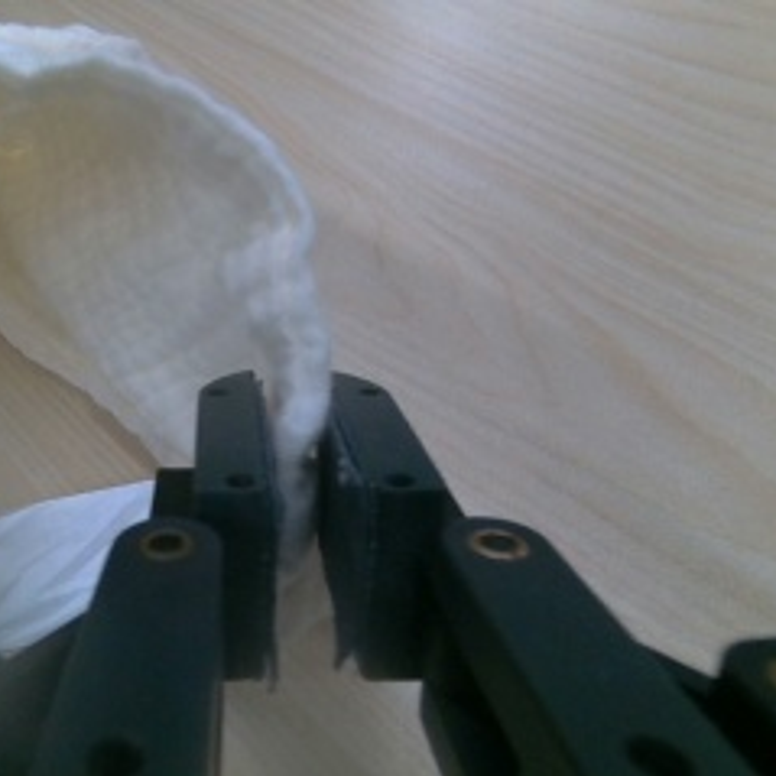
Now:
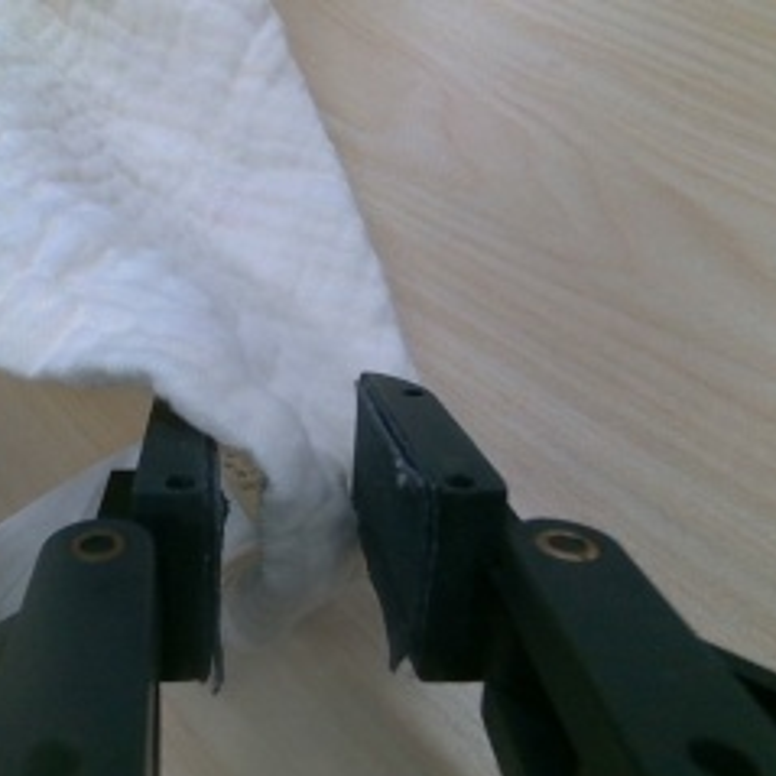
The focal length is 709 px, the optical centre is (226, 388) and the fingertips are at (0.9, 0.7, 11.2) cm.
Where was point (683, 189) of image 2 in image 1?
[600, 321]
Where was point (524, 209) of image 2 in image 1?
[450, 339]
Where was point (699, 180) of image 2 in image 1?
[615, 311]
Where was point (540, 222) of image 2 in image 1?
[465, 354]
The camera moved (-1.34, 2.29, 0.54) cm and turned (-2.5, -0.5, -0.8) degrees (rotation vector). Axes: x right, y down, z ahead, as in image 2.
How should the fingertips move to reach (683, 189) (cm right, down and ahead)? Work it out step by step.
Same point in image 1: (600, 321)
Lens distortion: small
With the camera's turn undone = (600, 321) rotated by (2.5, 0.5, 0.8) degrees = (611, 295)
Parallax in y = 295 - 189 = 106 px
Pixels from centre = 295 - 388 = -93 px
Depth = (focal length * move down - pixels from centre * move ahead) / parallax = (709 * 2.29 - (-93) * 0.54) / 106 = (1623.61 - (-50.22)) / 106 = 1673.83 / 106 = 15.8 cm
Right of the camera = (x - centre x) * depth / focal length = (683 - 226) * 15.8 / 709 = 10.2 cm
Down from the camera = (y - centre y) * depth / focal length = (189 - 388) * 15.8 / 709 = -4.4 cm
From the fingertips = (right, down, depth) - fingertips = (10.2, -4.4, 15.8) - (0.9, 0.7, 11.2) = (9.3, -5.1, 4.6) cm
Is that point where the fingertips would close? no
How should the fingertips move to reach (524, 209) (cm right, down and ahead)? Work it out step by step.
Same point in image 1: (450, 339)
Lens distortion: small
With the camera's turn undone = (450, 339) rotated by (2.5, 0.5, 0.8) degrees = (459, 311)
Parallax in y = 311 - 209 = 102 px
Pixels from centre = 311 - 388 = -77 px
Depth = (focal length * move down - pixels from centre * move ahead) / parallax = (709 * 2.29 - (-77) * 0.54) / 102 = (1623.61 - (-41.58)) / 102 = 1665.19 / 102 = 16.3 cm
Right of the camera = (x - centre x) * depth / focal length = (524 - 226) * 16.3 / 709 = 6.9 cm
Down from the camera = (y - centre y) * depth / focal length = (209 - 388) * 16.3 / 709 = -4.1 cm
From the fingertips = (right, down, depth) - fingertips = (6.9, -4.1, 16.3) - (0.9, 0.7, 11.2) = (6.0, -4.8, 5.1) cm
Is that point where the fingertips would close? no
